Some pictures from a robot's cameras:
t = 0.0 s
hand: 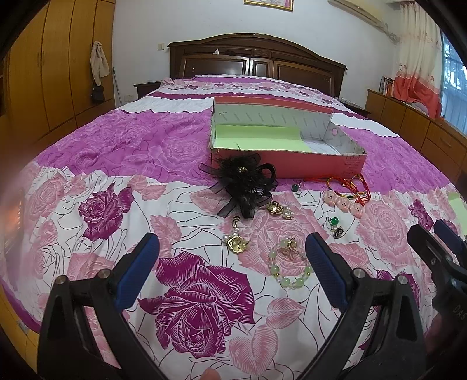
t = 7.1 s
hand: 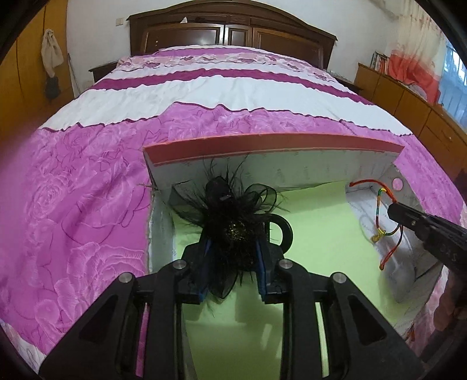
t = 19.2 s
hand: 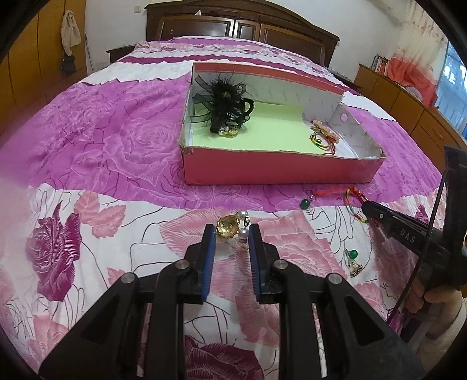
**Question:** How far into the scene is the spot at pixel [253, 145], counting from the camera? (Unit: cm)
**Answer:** 22.9 cm

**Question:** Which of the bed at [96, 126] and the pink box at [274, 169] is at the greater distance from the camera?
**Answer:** the bed

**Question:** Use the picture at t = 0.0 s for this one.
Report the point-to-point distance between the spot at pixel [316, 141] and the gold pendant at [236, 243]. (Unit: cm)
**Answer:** 33.6 cm

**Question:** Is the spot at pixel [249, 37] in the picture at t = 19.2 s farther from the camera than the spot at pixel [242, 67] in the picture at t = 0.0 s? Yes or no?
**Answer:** no

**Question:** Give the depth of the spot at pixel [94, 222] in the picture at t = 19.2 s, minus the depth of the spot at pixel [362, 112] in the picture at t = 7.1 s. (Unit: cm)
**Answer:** -38.0 cm

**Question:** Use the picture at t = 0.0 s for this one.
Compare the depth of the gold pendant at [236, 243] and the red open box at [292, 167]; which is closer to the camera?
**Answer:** the gold pendant

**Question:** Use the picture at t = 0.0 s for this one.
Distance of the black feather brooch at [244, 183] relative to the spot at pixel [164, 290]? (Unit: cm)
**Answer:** 13.8 cm

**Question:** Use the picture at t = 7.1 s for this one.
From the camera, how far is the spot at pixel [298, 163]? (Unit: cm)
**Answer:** 13.9 cm

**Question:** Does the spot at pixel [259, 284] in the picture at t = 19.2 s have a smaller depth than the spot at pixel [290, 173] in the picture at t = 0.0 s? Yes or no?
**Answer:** yes

